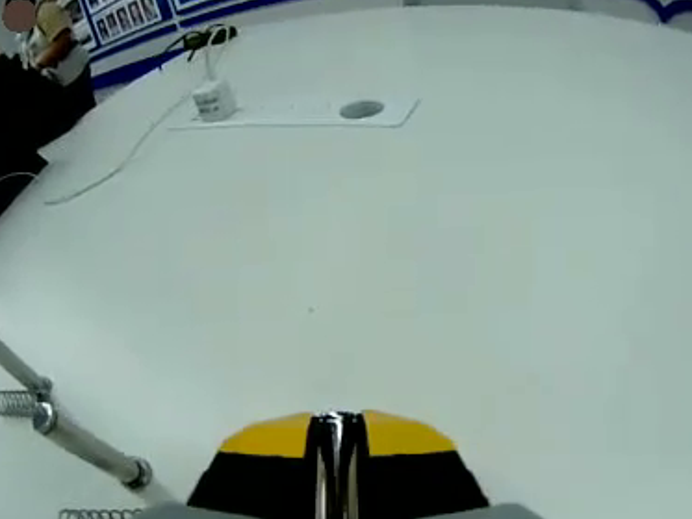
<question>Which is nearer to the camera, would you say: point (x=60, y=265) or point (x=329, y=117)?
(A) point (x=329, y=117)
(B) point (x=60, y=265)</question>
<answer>B</answer>
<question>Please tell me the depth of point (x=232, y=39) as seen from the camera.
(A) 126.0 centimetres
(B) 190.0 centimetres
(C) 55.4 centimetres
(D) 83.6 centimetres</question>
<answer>D</answer>
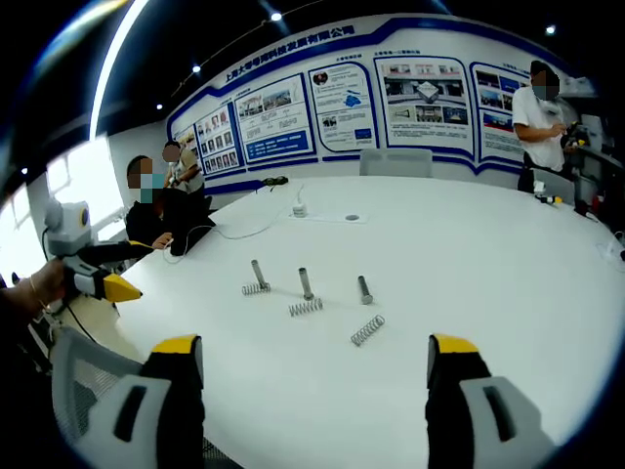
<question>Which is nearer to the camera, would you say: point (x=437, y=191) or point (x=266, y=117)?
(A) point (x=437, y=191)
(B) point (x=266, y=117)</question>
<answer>A</answer>
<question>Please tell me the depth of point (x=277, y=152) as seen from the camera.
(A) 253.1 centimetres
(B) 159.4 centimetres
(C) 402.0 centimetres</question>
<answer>A</answer>
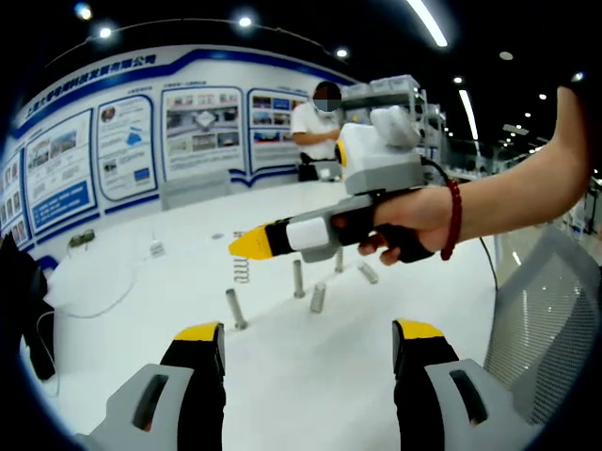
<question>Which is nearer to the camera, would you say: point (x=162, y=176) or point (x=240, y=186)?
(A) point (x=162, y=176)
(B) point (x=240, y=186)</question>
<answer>A</answer>
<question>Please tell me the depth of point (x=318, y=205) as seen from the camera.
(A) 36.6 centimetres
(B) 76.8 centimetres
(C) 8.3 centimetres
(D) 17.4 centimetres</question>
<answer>B</answer>
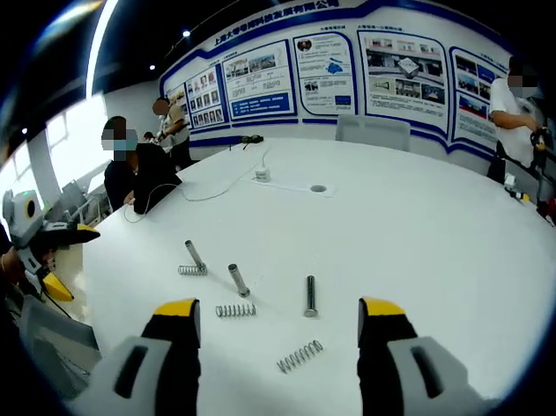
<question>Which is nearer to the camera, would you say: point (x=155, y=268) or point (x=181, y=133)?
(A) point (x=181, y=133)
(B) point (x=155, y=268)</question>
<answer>B</answer>
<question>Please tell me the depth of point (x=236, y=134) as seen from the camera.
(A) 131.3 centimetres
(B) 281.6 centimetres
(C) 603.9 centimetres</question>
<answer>B</answer>
